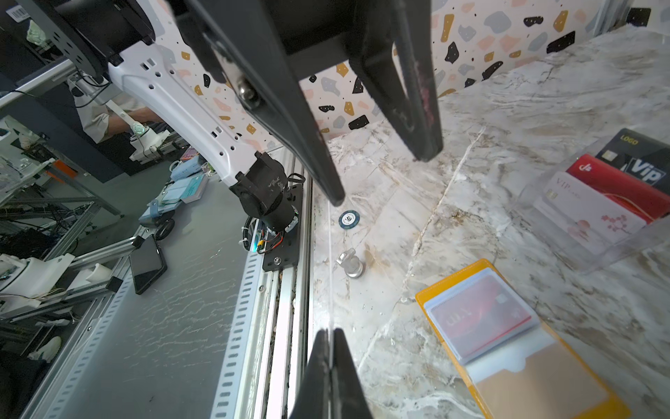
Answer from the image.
The spot at pixel (595, 382) from the spot at pixel (291, 223), distance (cm)? ~41.8 centimeters.
The spot at pixel (339, 363) from the spot at pixel (356, 228), distance (cm)? ~34.9 centimeters.
The spot at pixel (216, 258) from the spot at pixel (554, 308), distance (cm)? ~54.9 centimeters.
Find the distance between the spot at pixel (216, 258) and the camera. Measure in cm. ~50.4 centimeters.
If I'm looking through this camera, how far away is the spot at pixel (554, 308) (cm)? ~25.7 centimeters.
